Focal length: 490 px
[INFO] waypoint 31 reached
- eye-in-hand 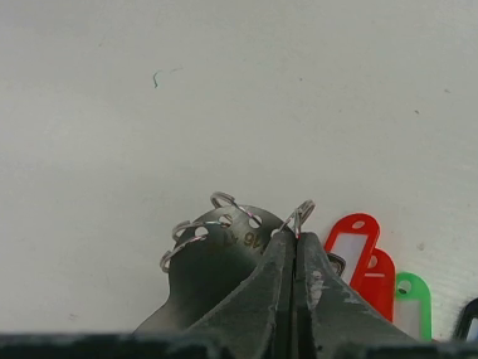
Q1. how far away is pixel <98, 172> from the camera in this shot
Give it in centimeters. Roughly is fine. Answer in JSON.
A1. {"answer_cm": 25}

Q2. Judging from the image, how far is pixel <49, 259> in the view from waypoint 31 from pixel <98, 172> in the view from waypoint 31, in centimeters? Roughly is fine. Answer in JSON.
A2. {"answer_cm": 5}

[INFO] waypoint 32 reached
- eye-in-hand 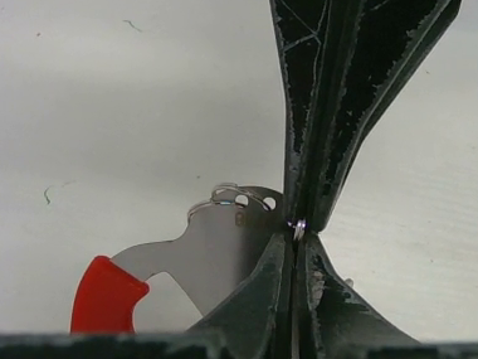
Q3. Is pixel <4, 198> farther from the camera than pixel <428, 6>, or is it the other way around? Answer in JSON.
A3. {"answer": "pixel <4, 198>"}

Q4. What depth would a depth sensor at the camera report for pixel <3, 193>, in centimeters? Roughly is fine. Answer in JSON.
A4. {"answer_cm": 27}

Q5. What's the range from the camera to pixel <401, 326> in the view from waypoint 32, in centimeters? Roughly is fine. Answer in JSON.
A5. {"answer_cm": 22}

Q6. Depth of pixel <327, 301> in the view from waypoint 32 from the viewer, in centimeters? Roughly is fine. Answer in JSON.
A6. {"answer_cm": 9}

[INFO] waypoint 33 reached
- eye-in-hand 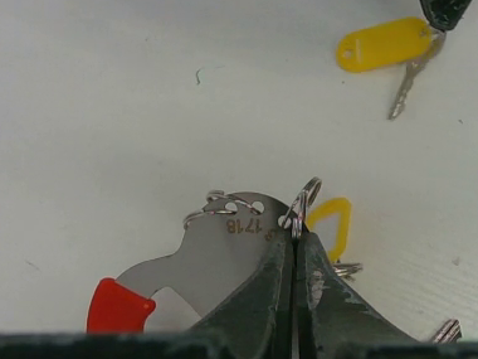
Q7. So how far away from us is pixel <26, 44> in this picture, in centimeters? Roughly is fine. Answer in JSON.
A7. {"answer_cm": 29}

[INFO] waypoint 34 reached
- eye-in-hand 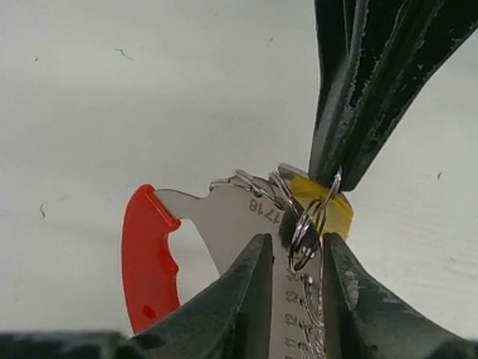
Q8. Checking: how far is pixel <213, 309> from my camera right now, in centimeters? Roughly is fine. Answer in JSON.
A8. {"answer_cm": 9}

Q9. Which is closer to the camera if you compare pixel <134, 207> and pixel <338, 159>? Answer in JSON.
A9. {"answer": "pixel <338, 159>"}

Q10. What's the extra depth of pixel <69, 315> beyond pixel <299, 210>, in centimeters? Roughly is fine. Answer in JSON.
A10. {"answer_cm": 12}

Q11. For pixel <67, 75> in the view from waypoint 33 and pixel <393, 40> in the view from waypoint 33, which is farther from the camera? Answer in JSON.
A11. {"answer": "pixel <67, 75> in the view from waypoint 33"}

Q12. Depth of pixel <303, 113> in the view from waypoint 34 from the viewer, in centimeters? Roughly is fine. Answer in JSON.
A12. {"answer_cm": 34}

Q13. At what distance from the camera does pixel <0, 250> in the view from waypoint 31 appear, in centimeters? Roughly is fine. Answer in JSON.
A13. {"answer_cm": 24}

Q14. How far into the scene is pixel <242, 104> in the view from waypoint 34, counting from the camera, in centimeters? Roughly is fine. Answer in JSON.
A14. {"answer_cm": 35}

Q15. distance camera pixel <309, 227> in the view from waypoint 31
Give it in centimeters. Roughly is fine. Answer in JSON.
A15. {"answer_cm": 22}

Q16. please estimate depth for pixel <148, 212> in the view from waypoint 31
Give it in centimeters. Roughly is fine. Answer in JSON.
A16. {"answer_cm": 24}

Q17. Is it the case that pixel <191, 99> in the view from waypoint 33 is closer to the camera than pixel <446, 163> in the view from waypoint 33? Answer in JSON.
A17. {"answer": false}

